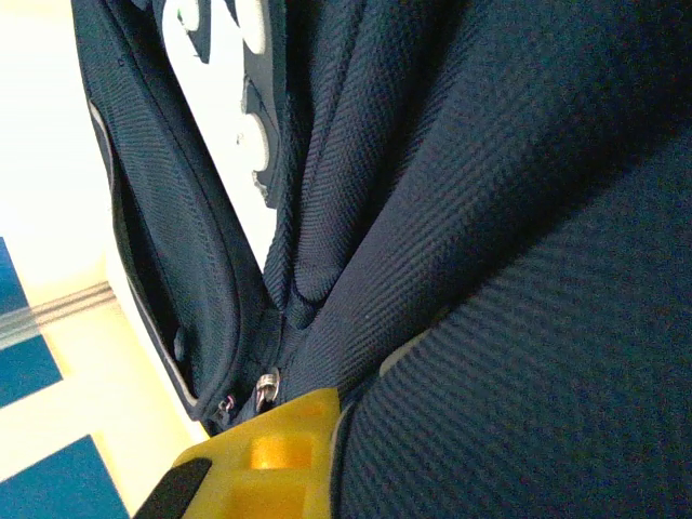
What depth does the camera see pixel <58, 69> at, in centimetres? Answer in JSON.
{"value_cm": 41.6}
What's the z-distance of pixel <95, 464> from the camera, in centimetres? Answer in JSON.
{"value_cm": 71.8}
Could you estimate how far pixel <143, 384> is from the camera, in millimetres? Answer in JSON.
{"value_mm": 807}
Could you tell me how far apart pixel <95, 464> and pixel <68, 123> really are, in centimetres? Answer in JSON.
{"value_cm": 57.2}
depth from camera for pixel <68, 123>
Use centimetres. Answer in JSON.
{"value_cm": 47.5}
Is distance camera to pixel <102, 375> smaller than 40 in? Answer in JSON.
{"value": true}
